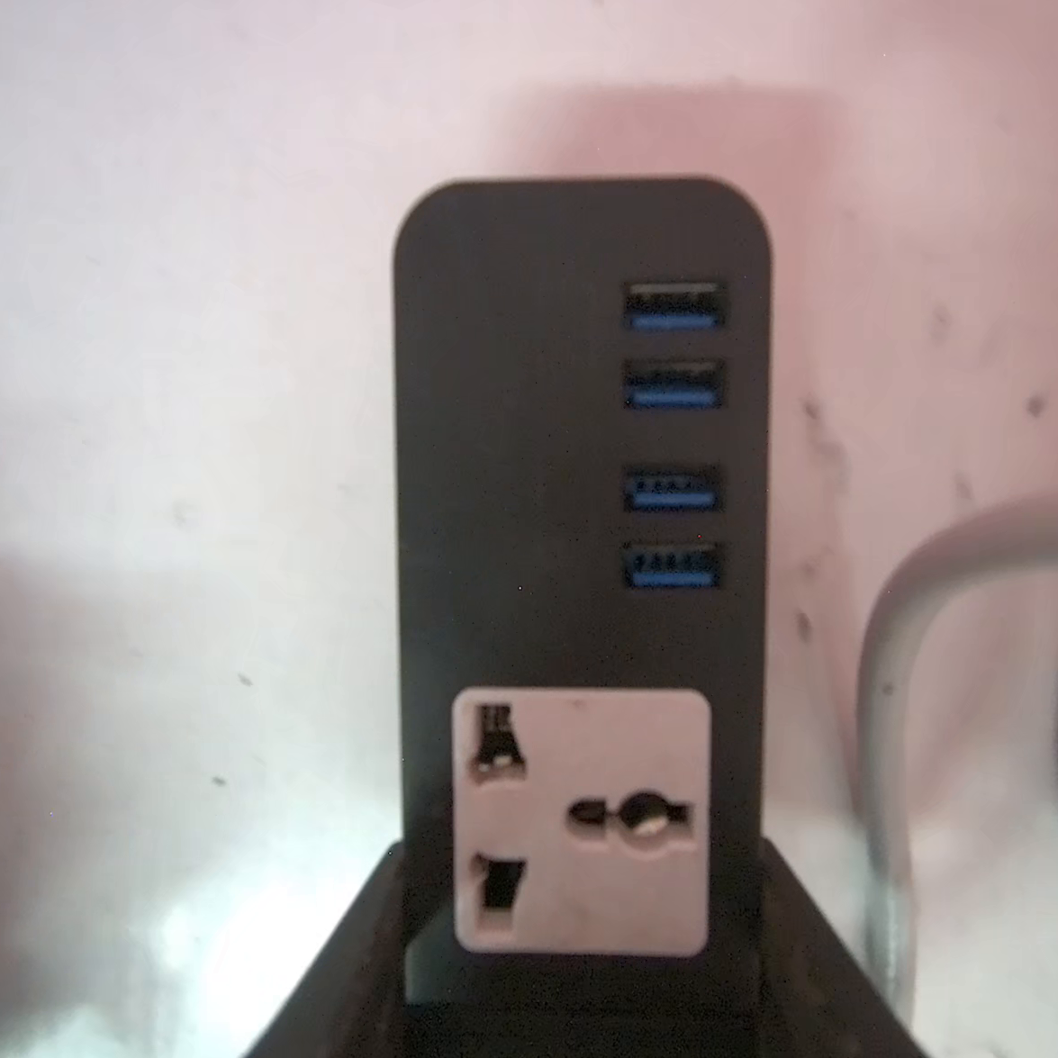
Query: Does the plug fit in 0.02 m of space side to side?
A. No
B. Yes
Result: A. No
